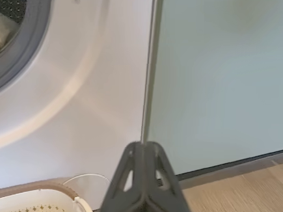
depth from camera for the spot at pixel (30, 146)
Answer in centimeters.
~51.0 cm

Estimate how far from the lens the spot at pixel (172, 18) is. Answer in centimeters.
~45.4 cm

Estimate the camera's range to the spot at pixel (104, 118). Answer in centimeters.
~52.4 cm

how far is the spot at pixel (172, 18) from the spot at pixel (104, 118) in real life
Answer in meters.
~0.192 m

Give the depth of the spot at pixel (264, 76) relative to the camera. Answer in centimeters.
~59.7 cm

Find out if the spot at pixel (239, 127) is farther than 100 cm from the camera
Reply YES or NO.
NO

